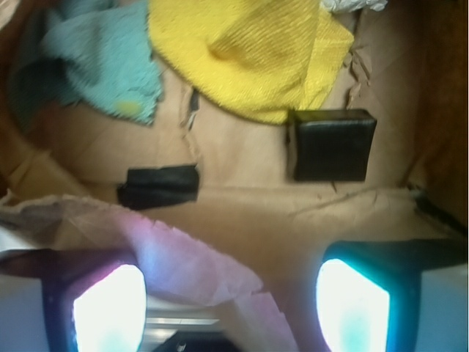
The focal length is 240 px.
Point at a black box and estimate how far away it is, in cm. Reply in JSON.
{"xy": [333, 144], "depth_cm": 13.5}
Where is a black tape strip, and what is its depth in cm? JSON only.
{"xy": [157, 185], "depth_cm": 15.5}
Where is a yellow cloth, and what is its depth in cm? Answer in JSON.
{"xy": [249, 51], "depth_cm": 11.9}
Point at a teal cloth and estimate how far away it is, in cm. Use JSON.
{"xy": [103, 66], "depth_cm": 13.6}
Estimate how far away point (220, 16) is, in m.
0.131
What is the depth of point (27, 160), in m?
0.143
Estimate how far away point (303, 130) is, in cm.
13.2
